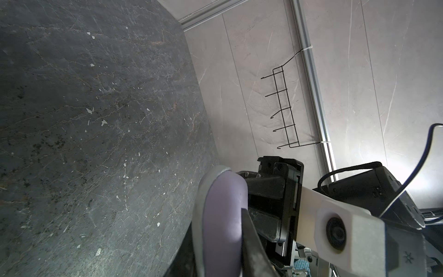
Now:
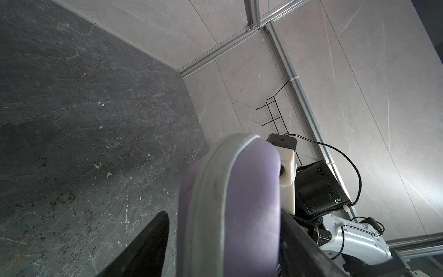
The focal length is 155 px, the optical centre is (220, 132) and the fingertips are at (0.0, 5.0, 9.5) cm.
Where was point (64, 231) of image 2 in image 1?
[54, 179]
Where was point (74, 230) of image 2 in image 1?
[66, 179]
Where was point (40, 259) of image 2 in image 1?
[26, 207]
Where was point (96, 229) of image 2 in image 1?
[92, 181]
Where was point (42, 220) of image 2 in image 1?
[24, 164]
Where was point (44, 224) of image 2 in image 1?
[27, 169]
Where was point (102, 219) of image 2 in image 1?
[98, 171]
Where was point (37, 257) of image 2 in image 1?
[22, 205]
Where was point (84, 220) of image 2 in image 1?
[78, 170]
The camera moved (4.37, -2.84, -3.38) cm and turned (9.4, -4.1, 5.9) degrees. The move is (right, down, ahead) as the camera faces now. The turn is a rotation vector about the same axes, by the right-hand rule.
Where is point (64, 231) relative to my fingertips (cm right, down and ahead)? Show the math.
Match in image 1: (54, 179)
Lens distortion: small, but non-square pixels can throw off triangulation
Estimated depth ≈ 21.3 cm
Right of the camera ≈ -21.5 cm
Down from the camera ≈ 12.8 cm
Offset = (right, down, depth) − fingertips = (-21.5, 12.8, 21.3) − (0.0, 5.0, 9.5) = (-21.5, 7.8, 11.8) cm
Between the fingers? no
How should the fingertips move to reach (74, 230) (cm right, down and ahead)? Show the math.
Match in image 1: (66, 179)
Lens distortion: small, but non-square pixels can throw off triangulation
Estimated depth ≈ 22.2 cm
Right of the camera ≈ -21.0 cm
Down from the camera ≈ 13.1 cm
Offset = (right, down, depth) − fingertips = (-21.0, 13.1, 22.2) − (0.0, 5.0, 9.5) = (-21.0, 8.1, 12.7) cm
Between the fingers? no
